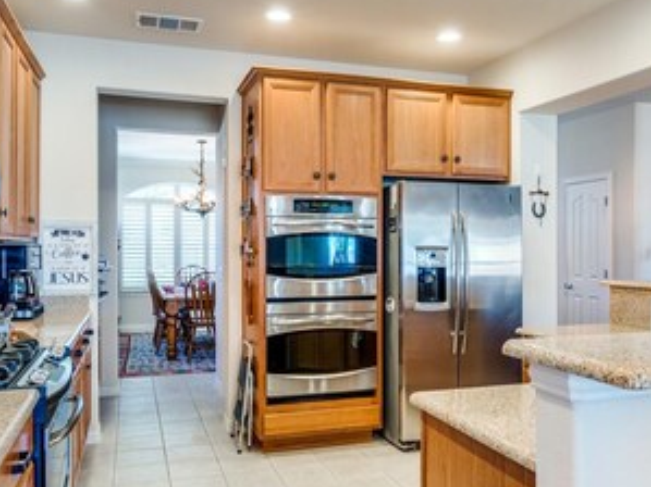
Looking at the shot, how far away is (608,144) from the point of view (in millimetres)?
6282

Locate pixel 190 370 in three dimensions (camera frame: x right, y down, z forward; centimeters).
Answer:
(-142, 135, 649)

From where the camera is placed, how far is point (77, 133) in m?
4.17

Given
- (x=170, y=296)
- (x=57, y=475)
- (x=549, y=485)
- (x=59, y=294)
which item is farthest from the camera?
(x=170, y=296)

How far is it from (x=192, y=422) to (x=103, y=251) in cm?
187

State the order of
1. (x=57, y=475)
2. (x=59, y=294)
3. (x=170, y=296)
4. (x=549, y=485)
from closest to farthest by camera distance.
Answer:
1. (x=549, y=485)
2. (x=57, y=475)
3. (x=59, y=294)
4. (x=170, y=296)

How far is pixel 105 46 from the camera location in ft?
13.9

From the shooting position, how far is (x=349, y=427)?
4.04 m

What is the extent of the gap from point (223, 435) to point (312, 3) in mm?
2891

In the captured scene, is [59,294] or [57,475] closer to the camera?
[57,475]

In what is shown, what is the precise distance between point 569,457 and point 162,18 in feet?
11.6

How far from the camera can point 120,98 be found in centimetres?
535

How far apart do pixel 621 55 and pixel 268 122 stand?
2102 mm

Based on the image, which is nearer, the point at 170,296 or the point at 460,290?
the point at 460,290

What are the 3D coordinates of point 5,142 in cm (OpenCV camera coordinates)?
(-151, -47, 293)

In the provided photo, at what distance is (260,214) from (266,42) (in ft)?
4.11

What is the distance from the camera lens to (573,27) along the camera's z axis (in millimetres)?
3880

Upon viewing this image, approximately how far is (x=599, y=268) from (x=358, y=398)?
11.5 ft

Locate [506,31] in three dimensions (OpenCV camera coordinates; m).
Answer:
(1.18, -1.39, 4.06)

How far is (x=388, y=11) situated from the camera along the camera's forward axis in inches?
147

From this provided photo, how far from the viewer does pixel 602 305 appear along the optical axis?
6224 mm

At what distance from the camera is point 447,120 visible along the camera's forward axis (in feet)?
14.3

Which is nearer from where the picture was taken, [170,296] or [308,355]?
[308,355]
